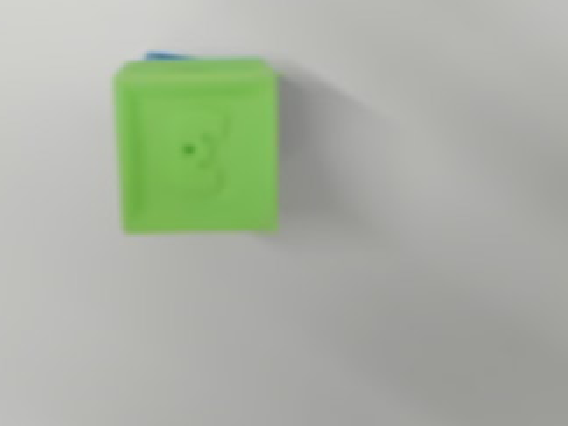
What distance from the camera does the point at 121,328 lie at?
42.4cm

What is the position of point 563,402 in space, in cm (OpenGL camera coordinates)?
(13.7, -9.4, -45.1)

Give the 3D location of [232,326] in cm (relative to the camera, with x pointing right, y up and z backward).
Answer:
(-2.5, -5.5, -42.8)

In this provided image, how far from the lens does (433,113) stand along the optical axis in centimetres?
40.8

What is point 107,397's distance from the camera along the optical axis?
1.419 ft

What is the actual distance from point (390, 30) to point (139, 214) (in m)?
0.15

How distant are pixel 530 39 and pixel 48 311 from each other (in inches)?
9.97

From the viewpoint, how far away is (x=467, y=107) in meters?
0.41

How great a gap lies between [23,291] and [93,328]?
0.04m

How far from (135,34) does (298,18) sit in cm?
7.2

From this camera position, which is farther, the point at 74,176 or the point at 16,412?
the point at 16,412

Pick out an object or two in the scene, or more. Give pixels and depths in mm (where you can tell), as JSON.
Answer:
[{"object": "green plastic cube", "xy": [197, 144], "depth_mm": 303}, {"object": "blue block", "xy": [163, 55]}]

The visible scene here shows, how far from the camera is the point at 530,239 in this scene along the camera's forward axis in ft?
1.40

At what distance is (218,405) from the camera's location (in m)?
0.44

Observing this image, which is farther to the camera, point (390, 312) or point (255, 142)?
point (390, 312)

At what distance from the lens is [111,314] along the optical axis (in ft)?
1.38

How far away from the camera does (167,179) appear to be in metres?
0.30

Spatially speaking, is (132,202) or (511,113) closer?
(132,202)
